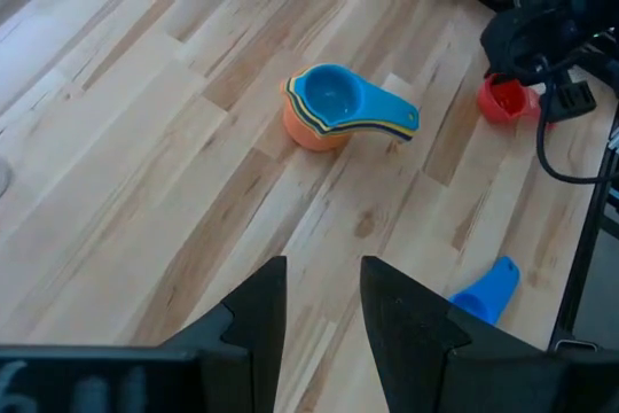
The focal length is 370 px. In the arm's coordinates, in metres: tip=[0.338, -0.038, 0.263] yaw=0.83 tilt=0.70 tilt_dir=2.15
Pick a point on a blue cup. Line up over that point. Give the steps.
Blue cup: pixel (484, 298)
Spot straight below the gripper: (249, 318)
Gap right in the picture ≈ 0.248 m
Gap up in the picture ≈ 0.021 m
Picture right, in the arm's axes = (cos(yaw), sin(yaw)) = (cos(0.83), sin(0.83)) = (0.675, 0.738)
Picture up, in the arm's axes = (-sin(yaw), cos(yaw)) = (-0.738, 0.675)
Move = gap right × picture right + gap up × picture up = 0.248 × (0.675, 0.738) + 0.021 × (-0.738, 0.675) = (0.152, 0.197) m
New position = tip + move = (0.338, -0.038) + (0.152, 0.197) = (0.490, 0.159) m
Distance to move = √(0.152² + 0.197²) = 0.249 m
Lined up before moving (within 0.02 m)? 0.249 ≥ 0.02, so no
